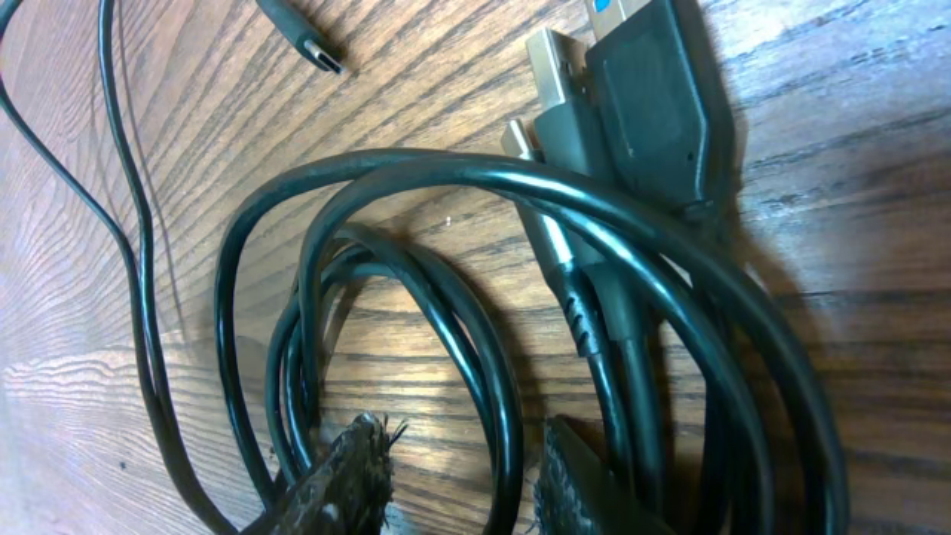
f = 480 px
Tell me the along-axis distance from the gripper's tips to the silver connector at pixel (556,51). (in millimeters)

16 mm.

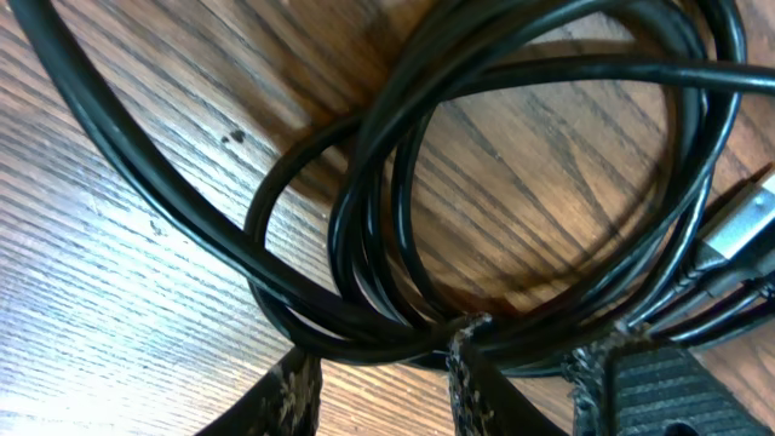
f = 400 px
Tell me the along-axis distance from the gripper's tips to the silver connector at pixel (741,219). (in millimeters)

28 mm.

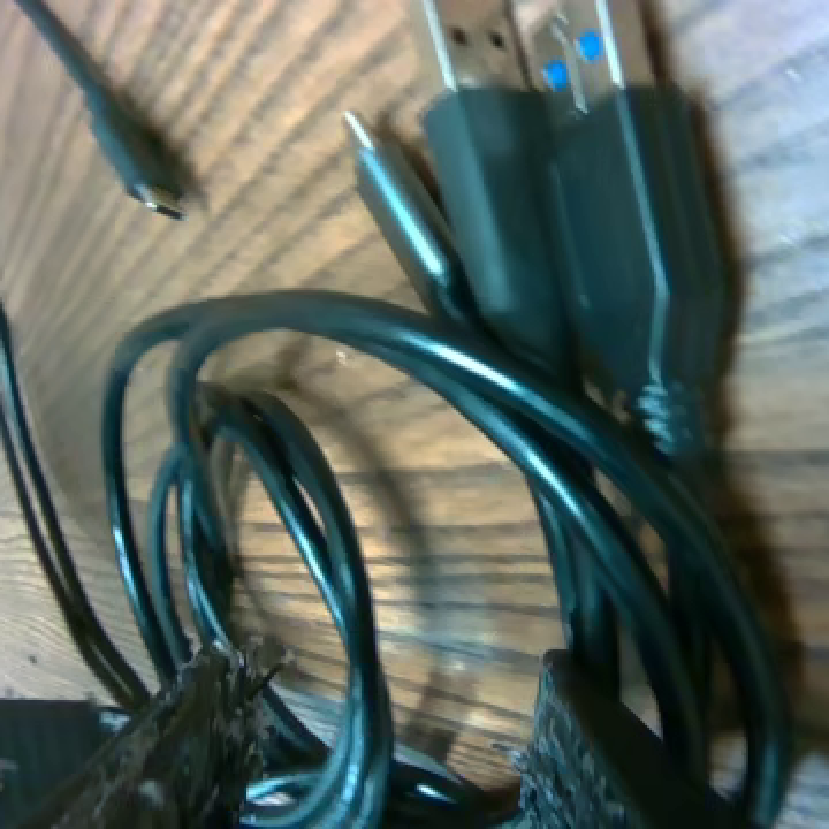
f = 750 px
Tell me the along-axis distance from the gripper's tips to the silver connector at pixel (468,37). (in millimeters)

27 mm.

